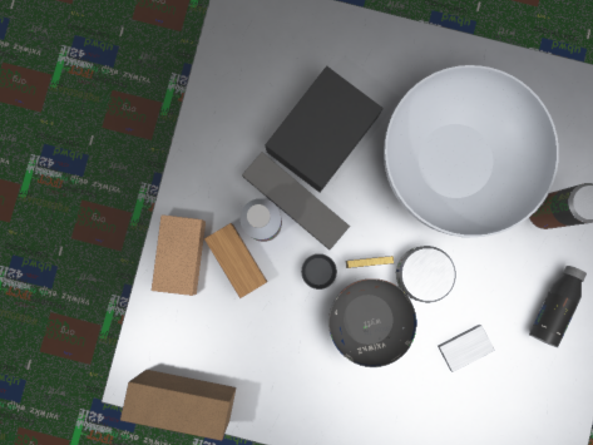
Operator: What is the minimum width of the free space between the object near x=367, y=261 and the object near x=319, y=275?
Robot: 1.6 cm.
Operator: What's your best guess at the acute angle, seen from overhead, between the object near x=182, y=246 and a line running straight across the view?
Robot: 83 degrees.
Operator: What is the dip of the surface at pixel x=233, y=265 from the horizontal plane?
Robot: 0 degrees.
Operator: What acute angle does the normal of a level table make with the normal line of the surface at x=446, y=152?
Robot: 0 degrees.
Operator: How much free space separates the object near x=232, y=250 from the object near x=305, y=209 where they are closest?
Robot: 6.5 cm.
